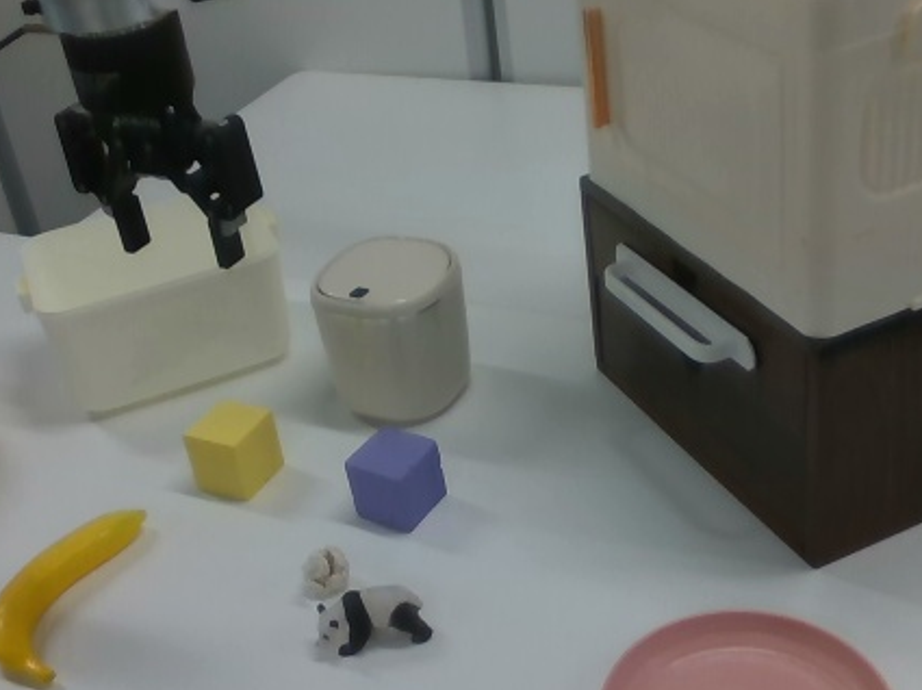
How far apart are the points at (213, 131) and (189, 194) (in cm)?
5.4
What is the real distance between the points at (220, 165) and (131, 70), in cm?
7.8
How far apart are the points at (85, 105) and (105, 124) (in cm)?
3.8
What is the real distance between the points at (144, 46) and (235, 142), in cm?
8.0
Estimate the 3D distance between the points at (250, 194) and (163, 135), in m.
0.07
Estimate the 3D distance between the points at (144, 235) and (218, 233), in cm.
9.0
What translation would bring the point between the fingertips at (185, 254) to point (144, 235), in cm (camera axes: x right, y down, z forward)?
-3.3, -1.6, 2.0
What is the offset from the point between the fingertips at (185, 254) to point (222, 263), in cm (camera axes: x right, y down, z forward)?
3.1, 0.9, -3.1
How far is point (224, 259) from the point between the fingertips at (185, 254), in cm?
4.8
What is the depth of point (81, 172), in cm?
90.5
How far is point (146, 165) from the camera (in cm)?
87.0
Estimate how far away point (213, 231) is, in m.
0.87
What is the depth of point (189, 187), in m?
0.85
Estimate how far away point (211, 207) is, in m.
0.86
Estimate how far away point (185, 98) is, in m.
0.84
